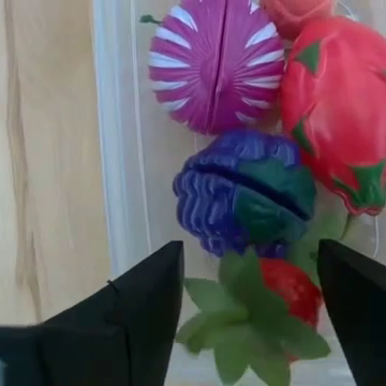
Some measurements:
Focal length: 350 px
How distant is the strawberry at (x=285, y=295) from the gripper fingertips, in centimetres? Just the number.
1.8
